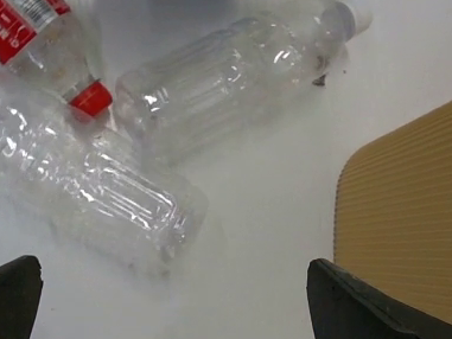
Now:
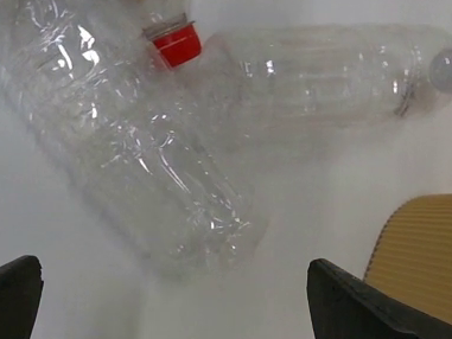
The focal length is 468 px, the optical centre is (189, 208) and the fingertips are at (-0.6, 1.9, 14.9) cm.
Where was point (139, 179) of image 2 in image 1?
[100, 210]
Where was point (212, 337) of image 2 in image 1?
[198, 320]
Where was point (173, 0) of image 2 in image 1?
[81, 67]
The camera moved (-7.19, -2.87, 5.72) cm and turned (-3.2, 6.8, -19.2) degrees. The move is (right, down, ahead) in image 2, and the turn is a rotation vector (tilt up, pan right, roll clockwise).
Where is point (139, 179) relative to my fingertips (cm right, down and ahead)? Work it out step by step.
Same point in image 1: (100, 210)
Lens distortion: small
Without the rotation = (100, 210) rotated by (3.2, -6.8, 19.2) degrees = (50, 144)
Parallax in x = 50 - 139 = -89 px
Pixels from centre = 50 - 189 = -139 px
Depth = (focal length × move right - pixels from centre × move ahead) / parallax = (468 × (-7.19) - (-139) × 5.72) / (-89) = (-3364.92 - (-795.08)) / (-89) = -2569.84 / (-89) = 28.9 cm
Right of the camera = (x - centre x) × depth / focal length = (139 - 189) × 28.9 / 468 = -3.1 cm
Down from the camera = (y - centre y) × depth / focal length = (179 - 208) × 28.9 / 468 = -1.8 cm
Offset = (right, down, depth) - fingertips = (-3.1, -1.8, 28.9) - (-0.6, 1.9, 14.9) = (-2.5, -3.7, 14.0) cm
Would closing now pinch that exact spot? no
